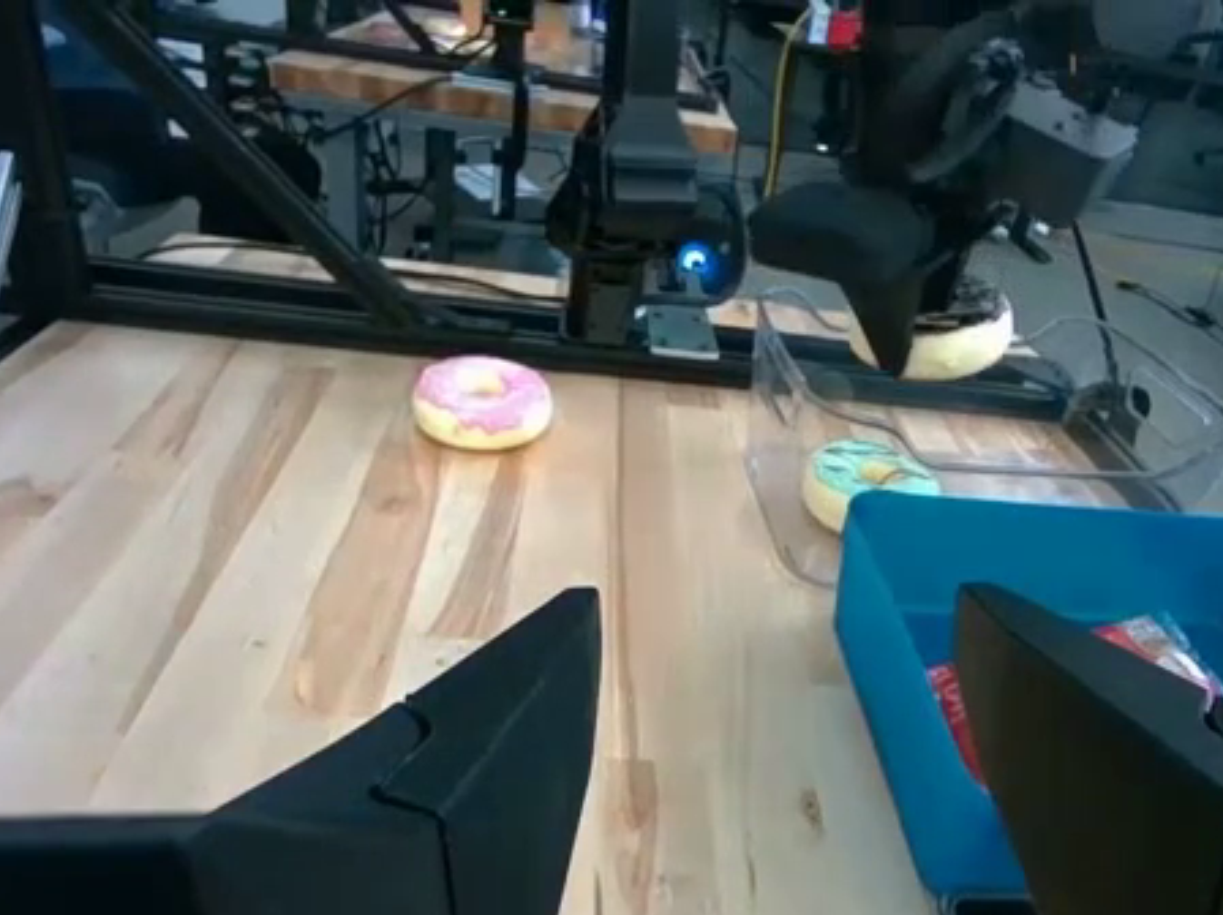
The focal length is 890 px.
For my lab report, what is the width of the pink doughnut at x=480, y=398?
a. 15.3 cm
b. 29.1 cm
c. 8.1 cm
c. 8.1 cm
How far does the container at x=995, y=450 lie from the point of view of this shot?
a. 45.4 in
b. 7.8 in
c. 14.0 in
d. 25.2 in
d. 25.2 in
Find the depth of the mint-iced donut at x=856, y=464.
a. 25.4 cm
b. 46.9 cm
b. 46.9 cm
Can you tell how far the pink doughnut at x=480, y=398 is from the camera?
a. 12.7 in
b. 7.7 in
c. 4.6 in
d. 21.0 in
d. 21.0 in
